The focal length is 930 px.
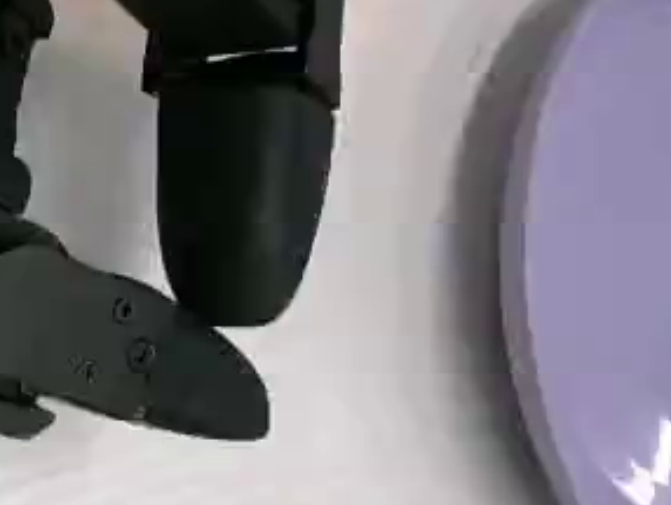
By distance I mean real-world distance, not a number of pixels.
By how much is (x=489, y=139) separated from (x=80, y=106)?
107mm

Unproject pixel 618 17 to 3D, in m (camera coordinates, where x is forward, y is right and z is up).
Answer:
(0.250, 0.074, 0.062)

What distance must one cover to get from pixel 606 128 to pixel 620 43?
23 mm

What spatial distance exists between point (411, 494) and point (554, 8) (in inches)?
5.20

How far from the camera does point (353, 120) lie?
218 mm

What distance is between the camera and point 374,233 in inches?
8.65

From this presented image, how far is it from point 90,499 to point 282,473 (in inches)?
1.70

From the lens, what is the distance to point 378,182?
0.221 metres

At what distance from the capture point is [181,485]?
19.1cm

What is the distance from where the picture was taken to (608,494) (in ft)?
0.803

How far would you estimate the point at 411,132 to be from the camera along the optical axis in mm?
227

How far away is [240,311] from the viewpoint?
13.1cm

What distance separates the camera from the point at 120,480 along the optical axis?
0.184m

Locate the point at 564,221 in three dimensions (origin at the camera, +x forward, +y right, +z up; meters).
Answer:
(0.246, 0.057, 0.008)

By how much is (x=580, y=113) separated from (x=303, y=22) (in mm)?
139

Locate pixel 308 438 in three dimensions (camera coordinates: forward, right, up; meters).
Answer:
(0.208, -0.006, -0.040)

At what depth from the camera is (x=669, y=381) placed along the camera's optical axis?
264 mm
